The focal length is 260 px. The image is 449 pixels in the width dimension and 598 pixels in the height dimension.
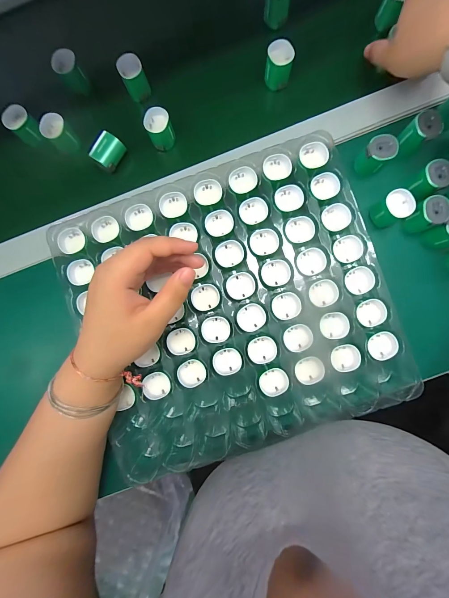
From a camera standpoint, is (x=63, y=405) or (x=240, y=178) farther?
(x=240, y=178)

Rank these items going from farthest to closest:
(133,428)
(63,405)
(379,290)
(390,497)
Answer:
(133,428), (379,290), (63,405), (390,497)

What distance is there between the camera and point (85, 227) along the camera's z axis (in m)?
0.281

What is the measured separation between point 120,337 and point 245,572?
0.613ft

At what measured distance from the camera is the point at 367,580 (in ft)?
0.484

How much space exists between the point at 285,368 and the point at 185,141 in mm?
939

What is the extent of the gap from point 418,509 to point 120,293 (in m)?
0.245

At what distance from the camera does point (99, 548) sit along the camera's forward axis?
26.69 inches

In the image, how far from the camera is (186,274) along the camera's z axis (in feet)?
0.678

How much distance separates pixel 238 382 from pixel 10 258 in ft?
2.041

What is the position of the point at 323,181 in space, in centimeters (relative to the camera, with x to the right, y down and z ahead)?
(10.9, -13.0, 28.6)

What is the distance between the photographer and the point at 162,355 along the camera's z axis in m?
0.274

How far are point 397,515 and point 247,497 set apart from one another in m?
0.107

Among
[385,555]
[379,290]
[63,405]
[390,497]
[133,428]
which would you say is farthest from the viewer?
[133,428]

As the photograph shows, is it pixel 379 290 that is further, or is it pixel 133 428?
pixel 133 428

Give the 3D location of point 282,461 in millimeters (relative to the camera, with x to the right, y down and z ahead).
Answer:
(52, 145, 232)

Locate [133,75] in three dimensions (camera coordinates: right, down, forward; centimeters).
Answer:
(-10.9, -26.7, 31.0)

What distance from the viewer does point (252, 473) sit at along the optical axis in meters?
0.232

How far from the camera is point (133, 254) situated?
192 mm

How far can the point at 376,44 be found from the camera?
29.5 cm

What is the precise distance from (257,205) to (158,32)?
80.5 cm

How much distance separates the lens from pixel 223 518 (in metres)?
0.210

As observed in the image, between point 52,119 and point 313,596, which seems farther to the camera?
point 52,119
